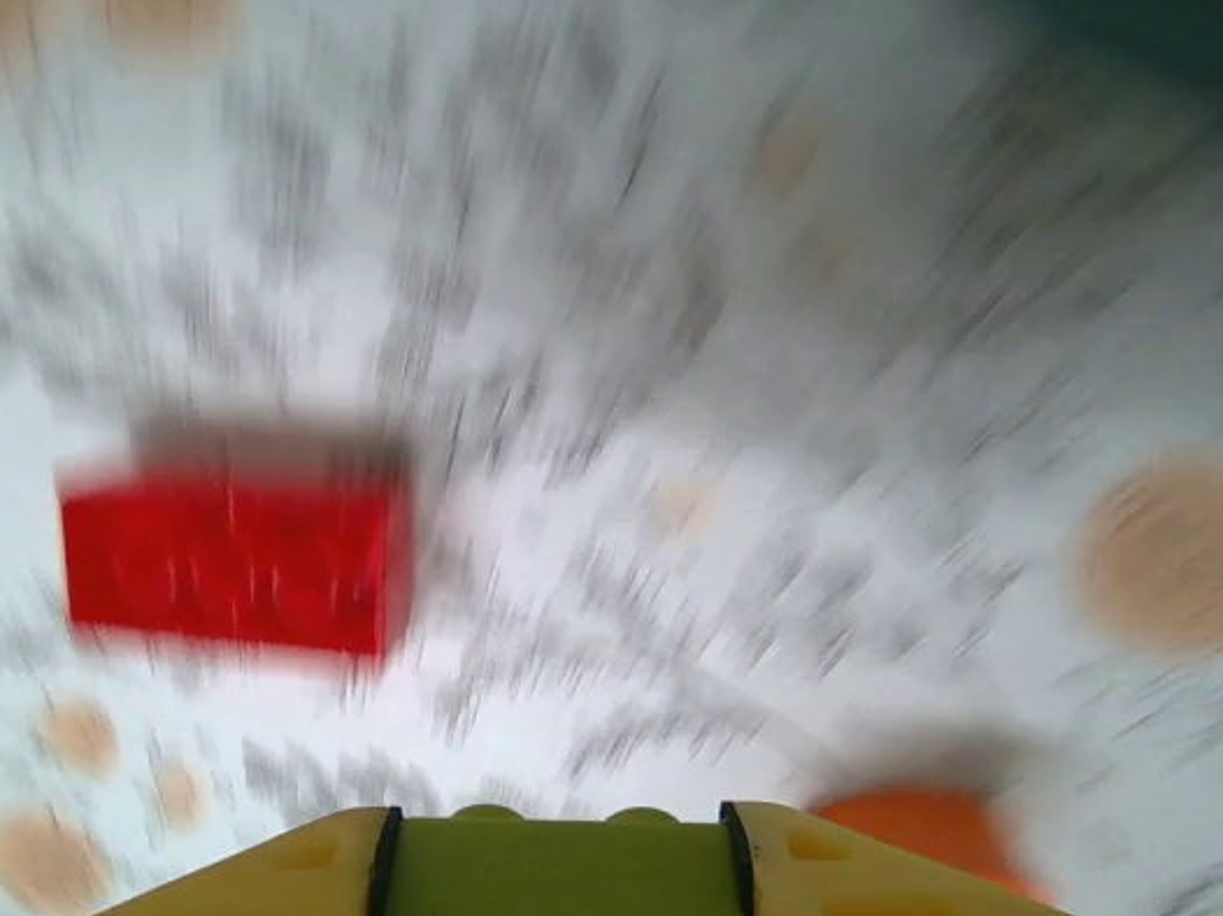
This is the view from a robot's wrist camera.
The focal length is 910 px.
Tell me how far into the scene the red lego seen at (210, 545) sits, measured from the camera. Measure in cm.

The red lego seen at (210, 545) appears at a camera distance of 16.9cm.

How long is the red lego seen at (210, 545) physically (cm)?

The object referred to as the red lego seen at (210, 545) is roughly 6.6cm long.

